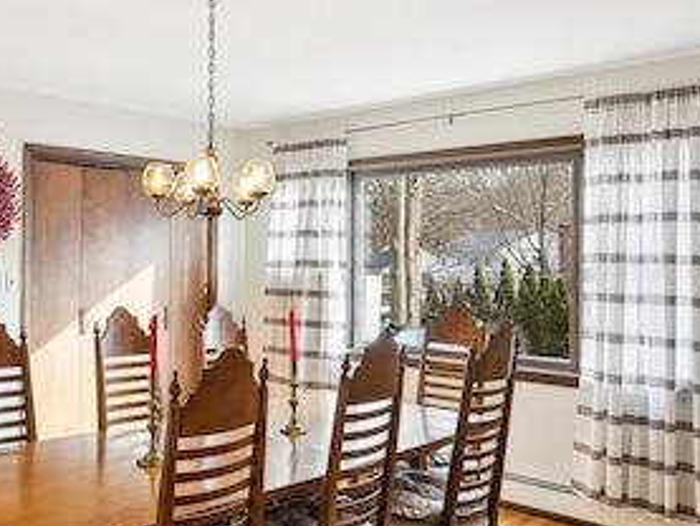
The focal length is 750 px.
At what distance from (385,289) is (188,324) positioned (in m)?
1.43

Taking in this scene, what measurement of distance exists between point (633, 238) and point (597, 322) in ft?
1.50

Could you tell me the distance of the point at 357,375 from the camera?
222cm

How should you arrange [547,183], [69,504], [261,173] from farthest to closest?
[547,183], [261,173], [69,504]

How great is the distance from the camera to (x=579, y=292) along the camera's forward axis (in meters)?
4.47

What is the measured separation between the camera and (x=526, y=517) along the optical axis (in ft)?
14.8

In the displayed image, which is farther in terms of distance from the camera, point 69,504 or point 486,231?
point 486,231

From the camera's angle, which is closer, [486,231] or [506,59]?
[506,59]

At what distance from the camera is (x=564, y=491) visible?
4445 mm

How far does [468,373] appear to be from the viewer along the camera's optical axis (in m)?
2.71

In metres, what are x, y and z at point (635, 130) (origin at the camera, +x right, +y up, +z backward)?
(1.37, 0.67, -4.15)

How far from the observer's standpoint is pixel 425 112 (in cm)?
495

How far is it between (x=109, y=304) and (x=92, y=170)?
2.94ft

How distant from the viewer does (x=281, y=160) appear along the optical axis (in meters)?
5.55

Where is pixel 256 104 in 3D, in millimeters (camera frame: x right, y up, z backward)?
(-639, 1050, -4951)

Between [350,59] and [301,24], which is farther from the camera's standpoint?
[350,59]

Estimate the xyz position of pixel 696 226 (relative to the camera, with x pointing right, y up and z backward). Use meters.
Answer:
(1.58, 0.18, -4.00)

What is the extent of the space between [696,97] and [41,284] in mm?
3626

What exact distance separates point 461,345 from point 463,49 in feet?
4.67

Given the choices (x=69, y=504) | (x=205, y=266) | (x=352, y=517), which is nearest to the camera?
(x=69, y=504)

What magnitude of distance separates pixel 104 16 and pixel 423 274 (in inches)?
110

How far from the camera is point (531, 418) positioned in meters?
4.55

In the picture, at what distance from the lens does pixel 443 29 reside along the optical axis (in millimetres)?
3486
